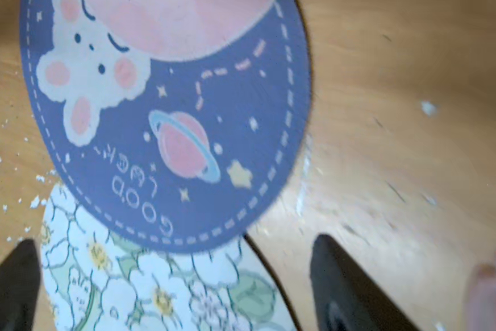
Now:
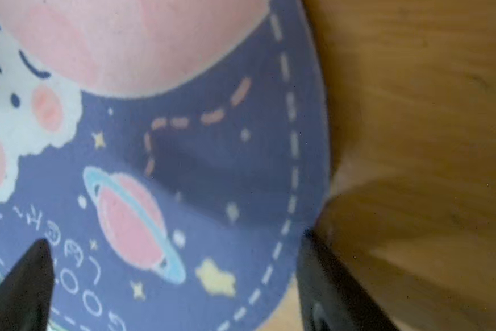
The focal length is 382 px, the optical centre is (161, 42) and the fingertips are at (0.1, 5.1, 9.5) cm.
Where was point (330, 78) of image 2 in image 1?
[308, 38]
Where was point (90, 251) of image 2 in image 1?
[150, 172]
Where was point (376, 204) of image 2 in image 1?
[335, 116]
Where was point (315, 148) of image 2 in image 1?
[302, 78]
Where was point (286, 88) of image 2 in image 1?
[285, 43]
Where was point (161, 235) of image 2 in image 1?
[205, 148]
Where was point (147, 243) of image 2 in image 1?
[194, 156]
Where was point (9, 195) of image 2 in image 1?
[91, 139]
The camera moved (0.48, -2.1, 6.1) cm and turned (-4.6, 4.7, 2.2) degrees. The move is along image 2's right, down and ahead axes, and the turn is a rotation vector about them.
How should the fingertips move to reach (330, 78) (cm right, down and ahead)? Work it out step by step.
Same point in image 1: (308, 38)
Lens distortion: small
With the camera's turn undone = (308, 38) rotated by (4.6, -4.7, -2.2) degrees = (273, 3)
Disparity in y = 3 - 78 = -75 px
Pixels from centre = 3 - 42 = -39 px
Depth = (focal length · move down - pixels from centre · move ahead) / disparity = (382 · (-2.1) - (-39) · 6.1) / (-75) = (-802.2 - (-237.9)) / (-75) = -564.3 / (-75) = 7.5 cm
Right of the camera = (x - centre x) · depth / focal length = (330 - 161) · 7.5 / 382 = 3.3 cm
Down from the camera = (y - centre y) · depth / focal length = (78 - 42) · 7.5 / 382 = 0.7 cm
From the fingertips = (right, down, depth) - fingertips = (3.3, 0.7, 7.5) - (0.1, 5.1, 9.5) = (3.2, -4.4, -2.0) cm
Is that point where the fingertips would close? no
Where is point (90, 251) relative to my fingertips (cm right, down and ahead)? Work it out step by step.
Same point in image 1: (150, 172)
Lens distortion: small
With the camera's turn undone = (150, 172) rotated by (4.6, -4.7, -2.2) degrees = (123, 140)
Disparity in y = 140 - 251 = -111 px
Pixels from centre = 140 - 42 = 98 px
Depth = (focal length · move down - pixels from centre · move ahead) / disparity = (382 · (-2.1) - 98 · 6.1) / (-111) = (-802.2 - 597.8) / (-111) = -1400 / (-111) = 12.6 cm
Right of the camera ≈ -2.4 cm
Down from the camera ≈ 6.4 cm
From the fingertips = (right, down, depth) - fingertips = (-2.4, 6.4, 12.6) - (0.1, 5.1, 9.5) = (-2.5, 1.3, 3.1) cm
Is that point where the fingertips would close? no
